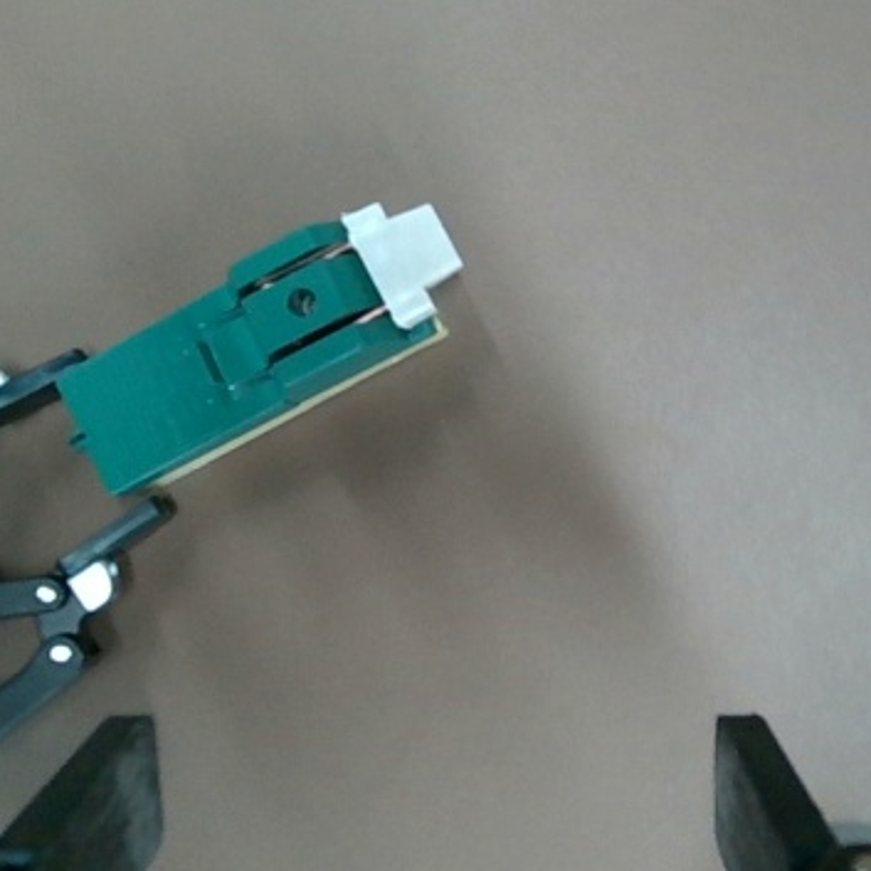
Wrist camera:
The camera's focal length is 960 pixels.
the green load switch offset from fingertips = 0.041 m to the left, 0.073 m up and 0.128 m forward
